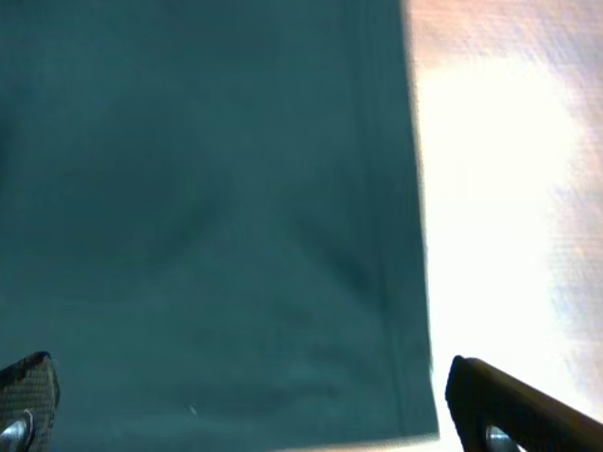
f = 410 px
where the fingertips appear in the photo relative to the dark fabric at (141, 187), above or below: below
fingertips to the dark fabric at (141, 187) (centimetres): 5 left, 1 up, 10 forward
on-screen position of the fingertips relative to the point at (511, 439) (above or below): above
